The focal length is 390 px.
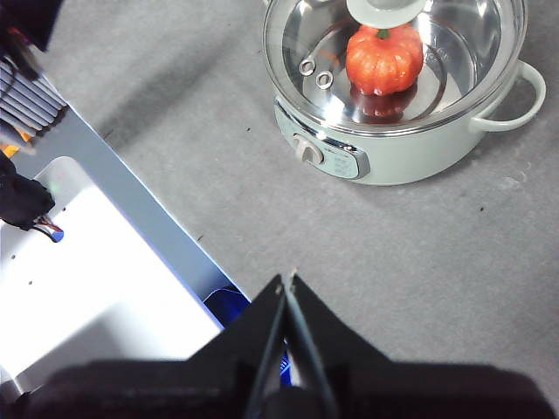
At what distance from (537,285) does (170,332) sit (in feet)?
1.335

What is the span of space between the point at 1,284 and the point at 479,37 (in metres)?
0.660

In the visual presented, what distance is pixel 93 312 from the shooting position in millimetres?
496

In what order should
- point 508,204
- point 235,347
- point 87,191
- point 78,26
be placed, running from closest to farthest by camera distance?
point 235,347
point 508,204
point 87,191
point 78,26

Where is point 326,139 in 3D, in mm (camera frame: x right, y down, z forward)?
(38, -65, 372)

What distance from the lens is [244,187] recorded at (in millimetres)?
505

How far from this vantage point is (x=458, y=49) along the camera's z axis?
0.443 meters

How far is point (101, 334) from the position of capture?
486mm

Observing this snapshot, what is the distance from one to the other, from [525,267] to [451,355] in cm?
11.9

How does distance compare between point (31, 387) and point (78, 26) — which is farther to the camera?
point (78, 26)

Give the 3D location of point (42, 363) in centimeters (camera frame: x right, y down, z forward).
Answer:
(-30.1, 19.2, 48.7)

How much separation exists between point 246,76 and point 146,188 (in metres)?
0.211

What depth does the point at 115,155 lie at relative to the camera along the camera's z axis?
1.863ft

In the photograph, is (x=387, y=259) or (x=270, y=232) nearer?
(x=387, y=259)

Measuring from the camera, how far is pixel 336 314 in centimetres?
43.4

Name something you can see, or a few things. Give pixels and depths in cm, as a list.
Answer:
- lid [402, 52]: 40.1 cm
- orange-red pumpkin [385, 59]: 40.3 cm
- pot [385, 147]: 35.8 cm
- white base plate [96, 296]: 50.3 cm

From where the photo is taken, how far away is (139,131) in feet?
1.855

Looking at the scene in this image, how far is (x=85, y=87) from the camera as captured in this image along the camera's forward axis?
2.012 feet
